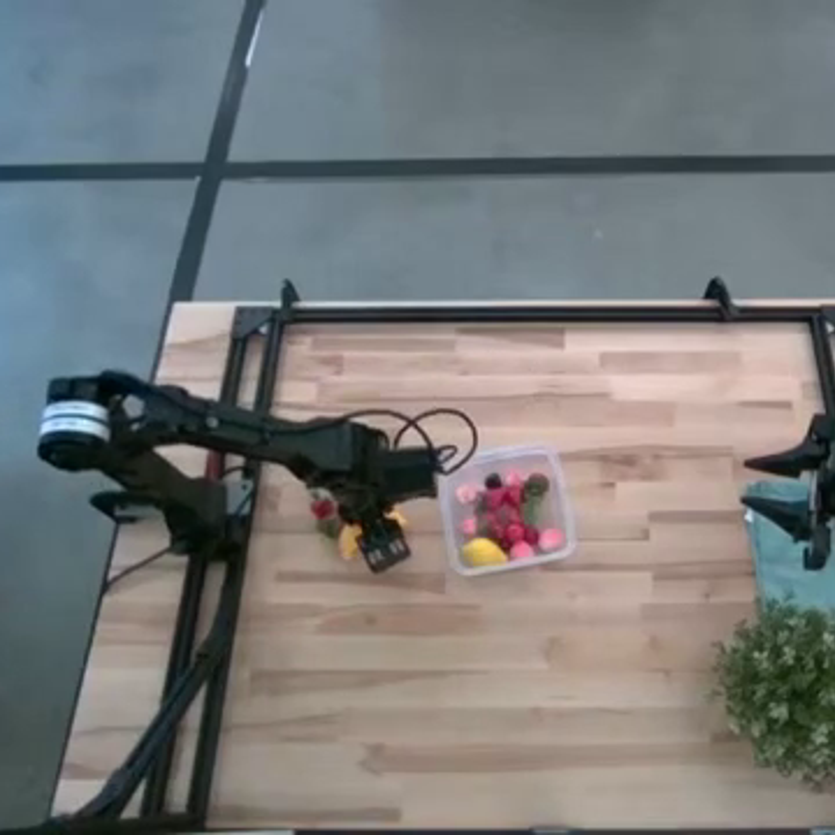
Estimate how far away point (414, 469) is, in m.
0.87
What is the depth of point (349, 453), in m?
0.81
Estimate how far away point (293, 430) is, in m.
0.79
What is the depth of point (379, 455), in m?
0.87
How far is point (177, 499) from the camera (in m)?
0.85
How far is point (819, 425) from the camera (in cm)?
87.7
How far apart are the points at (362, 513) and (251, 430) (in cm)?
22.8
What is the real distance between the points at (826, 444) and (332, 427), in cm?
57.3
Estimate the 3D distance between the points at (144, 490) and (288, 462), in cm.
16.9
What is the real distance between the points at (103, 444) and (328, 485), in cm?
22.2
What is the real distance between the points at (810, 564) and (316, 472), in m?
0.55
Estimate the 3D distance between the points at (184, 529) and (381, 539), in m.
0.24
